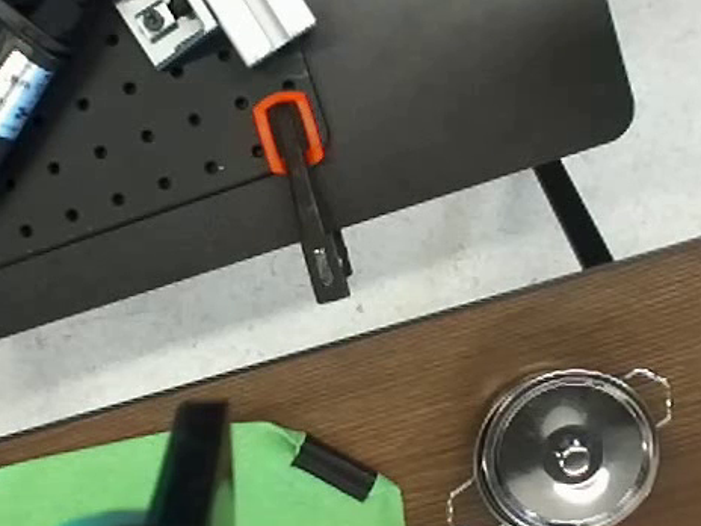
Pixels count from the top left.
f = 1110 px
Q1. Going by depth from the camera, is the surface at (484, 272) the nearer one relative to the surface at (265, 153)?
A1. No.

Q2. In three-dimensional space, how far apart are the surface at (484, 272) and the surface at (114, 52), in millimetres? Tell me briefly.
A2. About 782mm apart.

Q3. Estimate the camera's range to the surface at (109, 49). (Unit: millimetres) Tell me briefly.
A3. Maybe 575mm.

